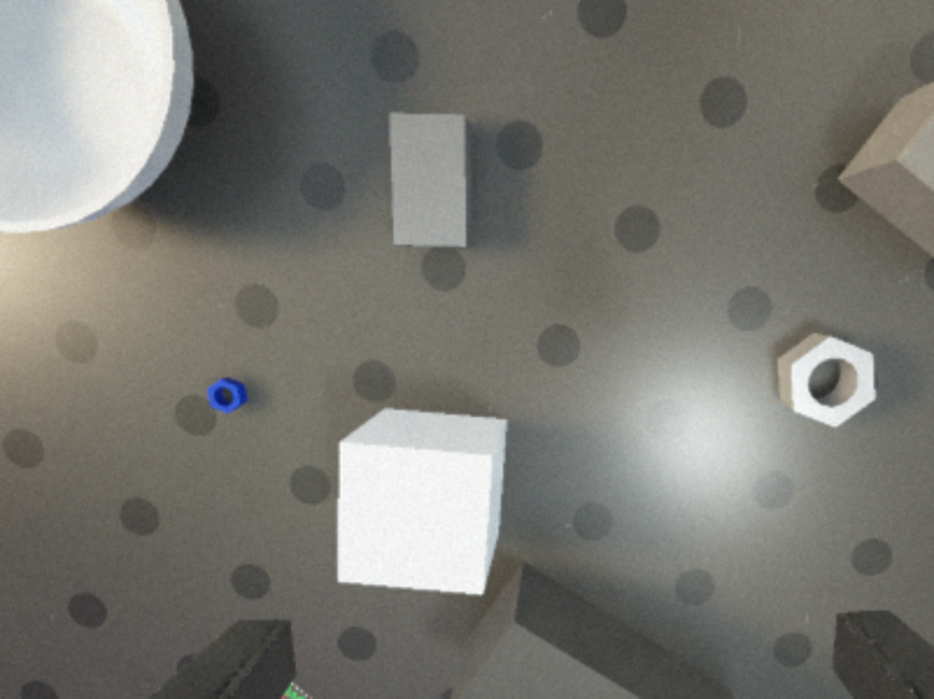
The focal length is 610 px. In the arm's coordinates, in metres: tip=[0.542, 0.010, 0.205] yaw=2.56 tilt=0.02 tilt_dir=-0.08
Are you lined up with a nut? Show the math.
Nut: at (846, 387)
Going straight down, the gripper lands at: (566, 431)
Offset right in the picture ≈ 0.117 m
Offset up in the picture ≈ 0.021 m
Picture right, in the arm's axes = (cos(yaw), sin(yaw)) = (cos(2.56), sin(2.56)) = (-0.836, 0.549)
Picture up, in the arm's axes = (-sin(yaw), cos(yaw)) = (-0.549, -0.836)
Move = offset right * picture right + offset up * picture up = 0.117 * (-0.836, 0.549) + 0.021 * (-0.549, -0.836) = (-0.109, 0.047) m
New position = tip + move = (0.542, 0.010) + (-0.109, 0.047) = (0.433, 0.057) m
Distance to move = sqrt((-0.109)^2 + 0.047^2) = 0.119 m
Lined up (within 0.02 m)? 0.119 >= 0.02, so no
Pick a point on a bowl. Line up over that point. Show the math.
Bowl: at (68, 87)
Going straight down, the gripper lands at: (566, 431)
Offset right in the picture ≈ -0.192 m
Offset up in the picture ≈ 0.142 m
Picture right, in the arm's axes = (cos(yaw), sin(yaw)) = (cos(2.56), sin(2.56)) = (-0.836, 0.549)
Picture up, in the arm's axes = (-sin(yaw), cos(yaw)) = (-0.549, -0.836)
Move = offset right * picture right + offset up * picture up = -0.192 * (-0.836, 0.549) + 0.142 * (-0.549, -0.836) = (0.083, -0.224) m
New position = tip + move = (0.542, 0.010) + (0.083, -0.224) = (0.625, -0.214) m
Distance to move = sqrt(0.083^2 + (-0.224)^2) = 0.239 m
Lined up before the move (within 0.02 m)? 0.239 >= 0.02, so no
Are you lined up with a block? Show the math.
Block: at (420, 499)
Going straight down, the gripper lands at: (566, 431)
Offset right in the picture ≈ -0.052 m
Offset up in the picture ≈ -0.010 m
Picture right, in the arm's axes = (cos(yaw), sin(yaw)) = (cos(2.56), sin(2.56)) = (-0.836, 0.549)
Picture up, in the arm's axes = (-sin(yaw), cos(yaw)) = (-0.549, -0.836)
Move = offset right * picture right + offset up * picture up = -0.052 * (-0.836, 0.549) + (-0.010) * (-0.549, -0.836) = (0.049, -0.020) m
New position = tip + move = (0.542, 0.010) + (0.049, -0.020) = (0.591, -0.010) m
Distance to move = sqrt(0.049^2 + (-0.020)^2) = 0.053 m
Lined up (within 0.02 m)? 0.053 >= 0.02, so no
